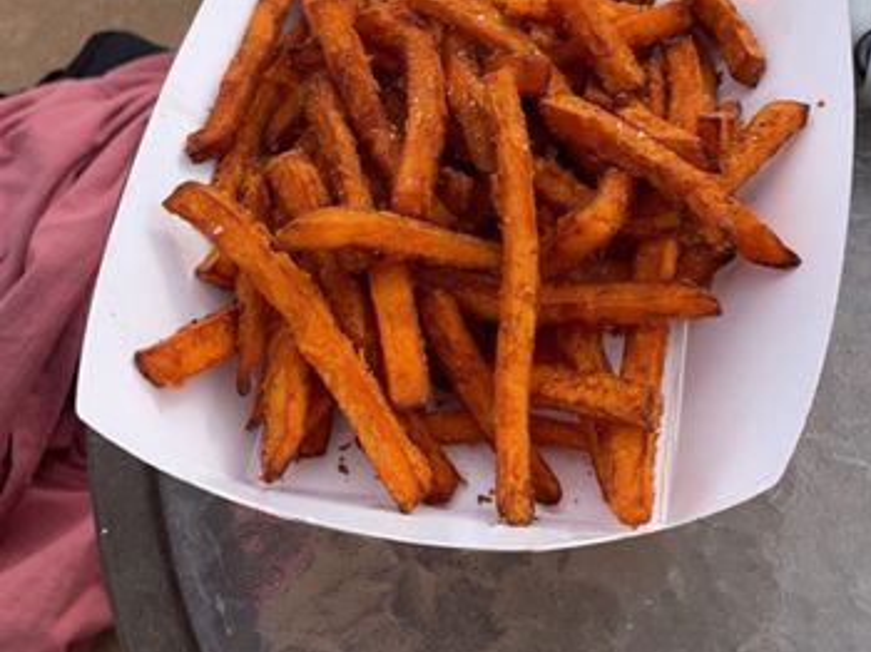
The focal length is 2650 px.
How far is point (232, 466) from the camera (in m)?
0.54
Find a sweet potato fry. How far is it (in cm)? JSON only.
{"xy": [513, 297], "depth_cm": 52.8}
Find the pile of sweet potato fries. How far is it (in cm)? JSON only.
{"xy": [479, 202], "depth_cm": 56.6}
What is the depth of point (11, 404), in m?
0.79
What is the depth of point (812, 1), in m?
0.63
